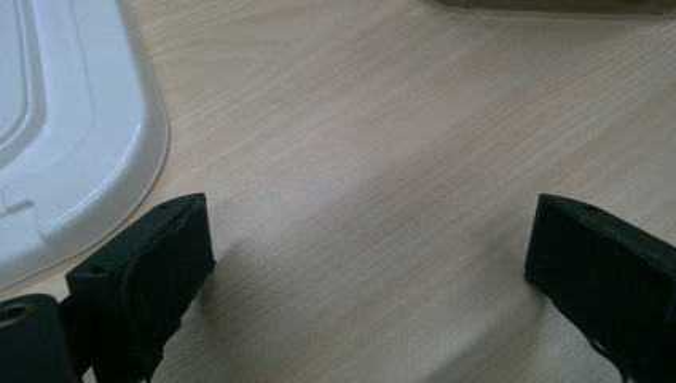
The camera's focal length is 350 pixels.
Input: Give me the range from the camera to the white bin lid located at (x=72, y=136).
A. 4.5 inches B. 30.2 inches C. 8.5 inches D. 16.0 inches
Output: A. 4.5 inches
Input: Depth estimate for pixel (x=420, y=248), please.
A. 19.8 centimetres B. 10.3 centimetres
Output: B. 10.3 centimetres
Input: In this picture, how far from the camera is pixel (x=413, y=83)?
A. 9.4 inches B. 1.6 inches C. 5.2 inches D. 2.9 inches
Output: C. 5.2 inches
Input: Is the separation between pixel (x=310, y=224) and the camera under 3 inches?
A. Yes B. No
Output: B. No
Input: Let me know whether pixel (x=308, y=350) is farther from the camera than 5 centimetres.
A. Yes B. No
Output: A. Yes
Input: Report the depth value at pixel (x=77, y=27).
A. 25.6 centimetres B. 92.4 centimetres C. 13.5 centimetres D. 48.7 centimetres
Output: C. 13.5 centimetres
